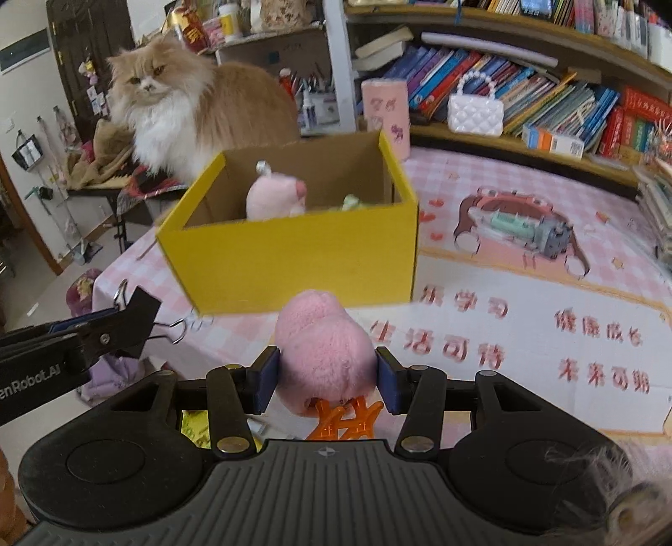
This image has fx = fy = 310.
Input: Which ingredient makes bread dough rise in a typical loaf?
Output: Yeast
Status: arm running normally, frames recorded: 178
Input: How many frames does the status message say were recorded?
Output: The status message says 178 frames were recorded.
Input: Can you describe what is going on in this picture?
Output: A black gripper holds a fluffy pink toy with orange feet over a table with a pink and white cover. An open box with another soft toy inside stands on the table, and a long-haired cat sits behind it. Shelves full of books and a cluttered room are in the background.
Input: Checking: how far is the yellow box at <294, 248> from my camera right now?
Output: 27 centimeters
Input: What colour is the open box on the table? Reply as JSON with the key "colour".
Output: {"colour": "yellow"}
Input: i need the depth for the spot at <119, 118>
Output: 37 centimeters
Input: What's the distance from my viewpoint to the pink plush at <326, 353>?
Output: 12 centimeters
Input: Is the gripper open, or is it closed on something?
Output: The gripper is closed on a fluffy pink toy.
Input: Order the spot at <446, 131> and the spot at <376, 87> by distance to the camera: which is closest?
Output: the spot at <376, 87>
